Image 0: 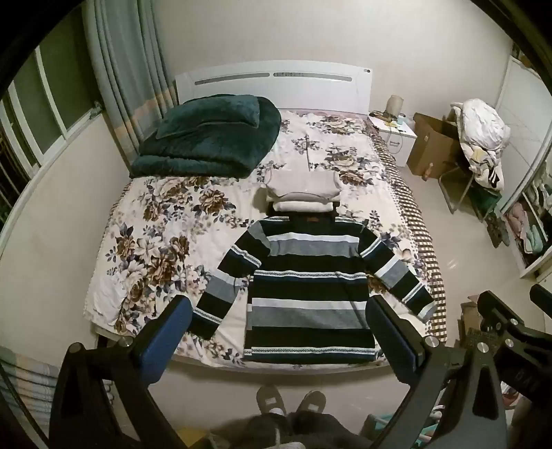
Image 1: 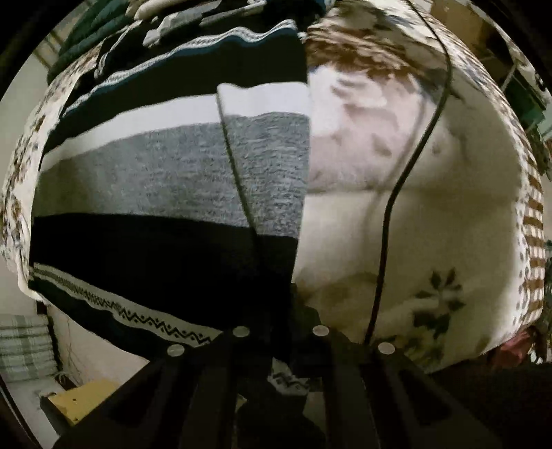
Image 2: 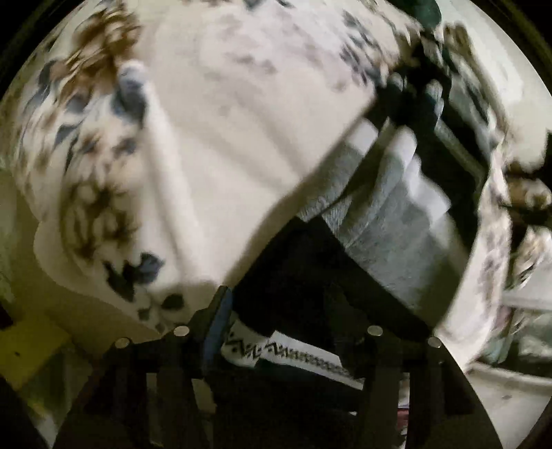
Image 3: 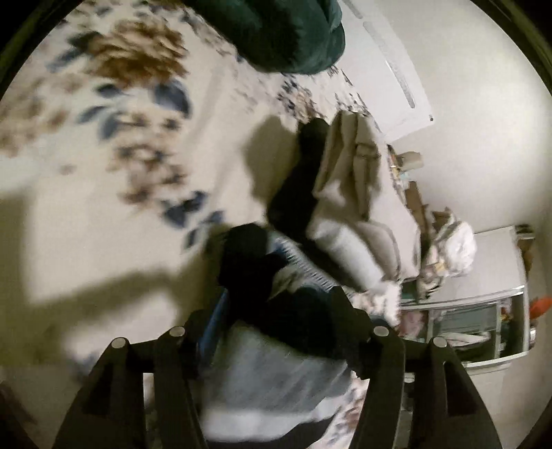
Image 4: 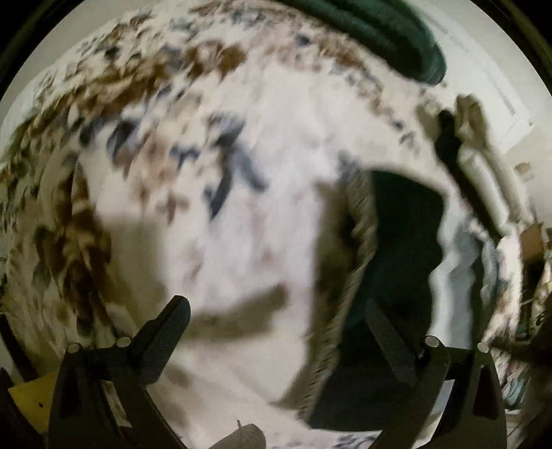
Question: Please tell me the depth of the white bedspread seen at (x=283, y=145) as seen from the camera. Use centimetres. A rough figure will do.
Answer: 18 cm

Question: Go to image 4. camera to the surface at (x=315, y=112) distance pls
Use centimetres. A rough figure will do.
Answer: 20 cm

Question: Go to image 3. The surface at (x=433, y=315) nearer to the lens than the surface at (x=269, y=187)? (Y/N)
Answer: N

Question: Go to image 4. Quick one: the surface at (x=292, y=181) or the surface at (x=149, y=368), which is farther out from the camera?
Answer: The surface at (x=292, y=181)

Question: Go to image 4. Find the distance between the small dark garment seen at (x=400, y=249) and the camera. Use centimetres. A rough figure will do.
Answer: 15 cm

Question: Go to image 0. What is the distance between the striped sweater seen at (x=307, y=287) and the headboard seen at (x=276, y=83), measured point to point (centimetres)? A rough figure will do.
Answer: 168 cm

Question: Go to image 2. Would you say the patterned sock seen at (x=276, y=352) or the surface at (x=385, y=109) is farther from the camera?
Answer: The surface at (x=385, y=109)

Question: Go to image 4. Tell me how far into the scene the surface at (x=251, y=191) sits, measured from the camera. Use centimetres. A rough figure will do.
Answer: 16 cm

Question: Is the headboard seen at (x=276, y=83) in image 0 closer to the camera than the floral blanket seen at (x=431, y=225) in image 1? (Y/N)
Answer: N

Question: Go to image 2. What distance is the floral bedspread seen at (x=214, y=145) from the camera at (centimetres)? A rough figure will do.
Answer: 10 cm

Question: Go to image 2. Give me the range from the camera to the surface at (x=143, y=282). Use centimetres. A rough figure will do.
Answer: 10 cm

